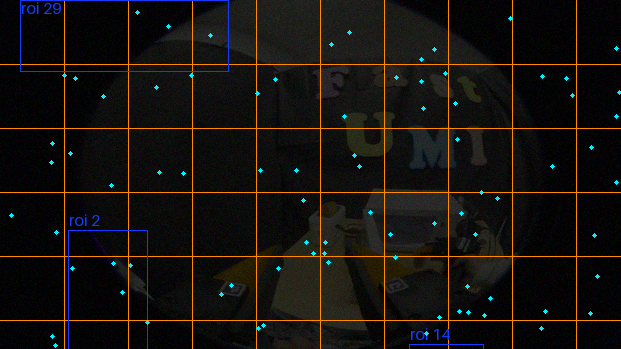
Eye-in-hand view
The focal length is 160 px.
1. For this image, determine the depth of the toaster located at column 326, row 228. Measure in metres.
About 0.651 metres
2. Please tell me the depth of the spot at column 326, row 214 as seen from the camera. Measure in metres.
About 0.734 metres
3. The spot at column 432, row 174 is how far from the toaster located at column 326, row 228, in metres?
About 0.805 metres
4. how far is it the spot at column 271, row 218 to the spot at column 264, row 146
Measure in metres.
About 0.572 metres
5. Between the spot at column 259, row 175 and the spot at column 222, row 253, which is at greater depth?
The spot at column 259, row 175
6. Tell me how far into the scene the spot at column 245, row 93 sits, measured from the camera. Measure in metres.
About 0.853 metres
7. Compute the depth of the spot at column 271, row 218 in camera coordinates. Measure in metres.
About 1.041 metres
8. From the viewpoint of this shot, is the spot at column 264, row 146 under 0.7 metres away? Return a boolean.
False
